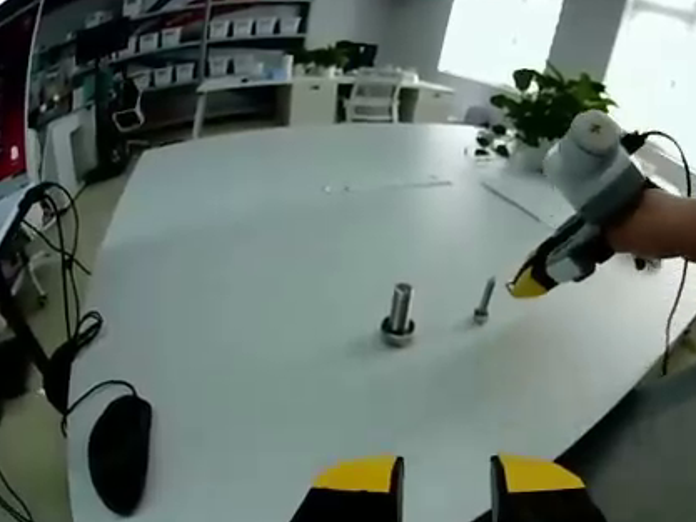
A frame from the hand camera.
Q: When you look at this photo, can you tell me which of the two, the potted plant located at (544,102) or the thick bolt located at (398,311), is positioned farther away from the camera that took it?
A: potted plant
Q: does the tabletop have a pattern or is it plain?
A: It's plain white with no printed pattern.
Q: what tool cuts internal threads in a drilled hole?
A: A tap
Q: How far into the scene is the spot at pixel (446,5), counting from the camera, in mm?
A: 3890
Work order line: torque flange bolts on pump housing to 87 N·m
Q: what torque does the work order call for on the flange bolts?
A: It calls for 87 N·m.
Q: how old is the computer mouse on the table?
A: Can't tell its age from a photo.
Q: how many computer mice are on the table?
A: There's one.
